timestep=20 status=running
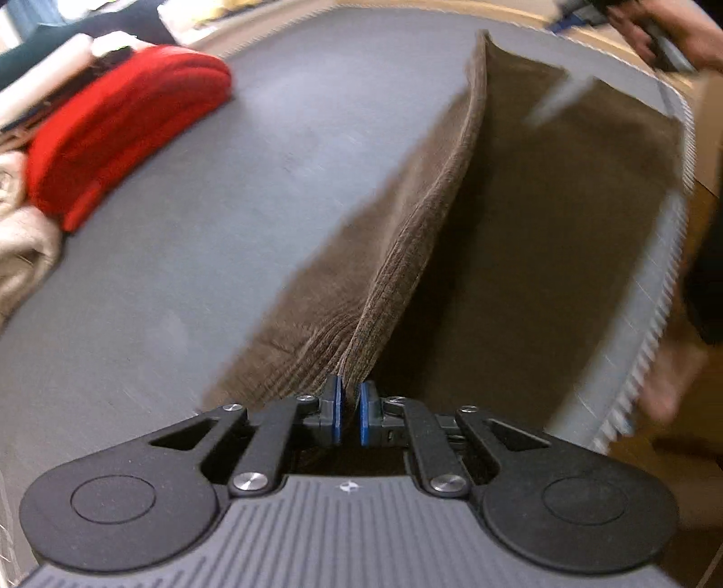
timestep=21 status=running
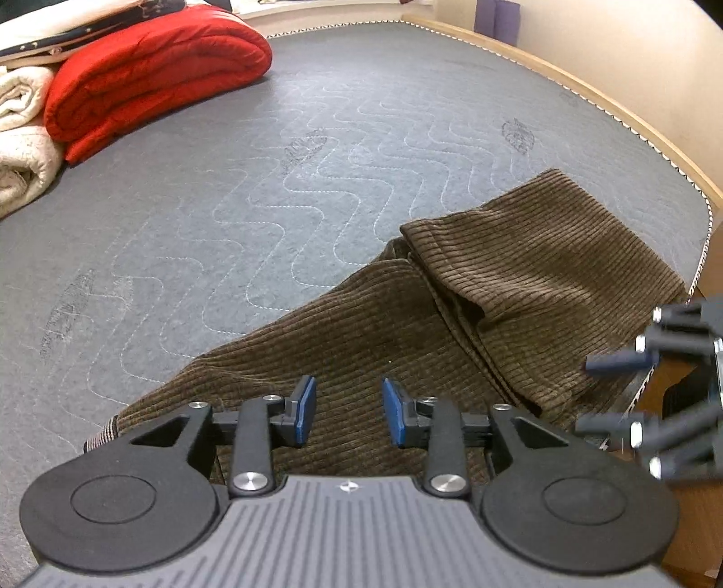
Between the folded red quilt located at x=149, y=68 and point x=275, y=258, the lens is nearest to point x=275, y=258.
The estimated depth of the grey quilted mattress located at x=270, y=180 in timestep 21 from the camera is 438 mm.
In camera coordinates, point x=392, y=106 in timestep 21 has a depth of 572 mm.
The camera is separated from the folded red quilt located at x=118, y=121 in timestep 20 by 524 mm.
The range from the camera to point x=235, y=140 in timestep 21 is 513 mm.
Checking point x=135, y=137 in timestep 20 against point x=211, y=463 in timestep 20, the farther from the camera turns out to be point x=135, y=137 in timestep 20.
